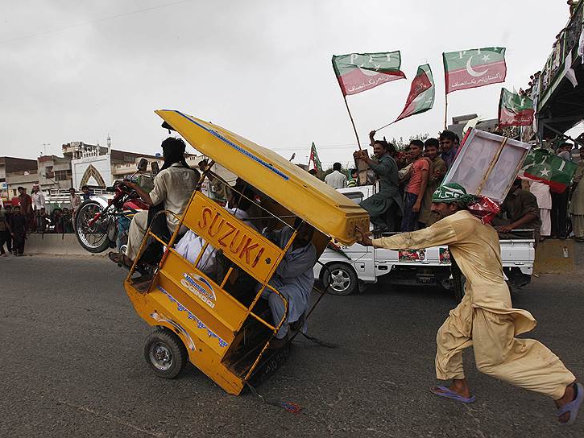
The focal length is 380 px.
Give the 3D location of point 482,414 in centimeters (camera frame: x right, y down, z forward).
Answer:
(136, 140, 270)

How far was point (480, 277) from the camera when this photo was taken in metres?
2.72

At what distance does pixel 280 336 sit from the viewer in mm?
3004

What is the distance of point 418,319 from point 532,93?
40.6 ft

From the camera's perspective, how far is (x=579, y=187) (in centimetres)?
694

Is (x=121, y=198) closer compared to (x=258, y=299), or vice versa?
(x=258, y=299)

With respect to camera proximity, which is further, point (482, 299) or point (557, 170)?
point (557, 170)

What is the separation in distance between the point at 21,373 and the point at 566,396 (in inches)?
172

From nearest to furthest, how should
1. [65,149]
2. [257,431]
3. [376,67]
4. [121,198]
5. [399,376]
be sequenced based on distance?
[257,431], [399,376], [121,198], [376,67], [65,149]

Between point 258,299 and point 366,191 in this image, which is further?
point 366,191

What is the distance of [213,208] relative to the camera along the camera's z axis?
285 centimetres

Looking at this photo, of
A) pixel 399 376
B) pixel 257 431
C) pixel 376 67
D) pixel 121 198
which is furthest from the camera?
pixel 376 67

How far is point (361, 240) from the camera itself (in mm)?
2747

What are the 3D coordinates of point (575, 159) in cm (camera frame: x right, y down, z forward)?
(760, -159, 1009)

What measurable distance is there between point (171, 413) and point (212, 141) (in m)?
2.00

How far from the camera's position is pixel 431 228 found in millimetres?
2789

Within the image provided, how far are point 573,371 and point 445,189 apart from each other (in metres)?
2.06

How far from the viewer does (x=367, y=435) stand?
8.13ft

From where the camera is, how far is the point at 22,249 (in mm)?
12246

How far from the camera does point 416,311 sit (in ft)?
17.1

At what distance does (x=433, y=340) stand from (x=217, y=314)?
2513mm

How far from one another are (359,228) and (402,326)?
241 centimetres

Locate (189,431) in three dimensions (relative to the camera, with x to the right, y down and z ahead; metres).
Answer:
(-0.68, 1.42, 2.52)
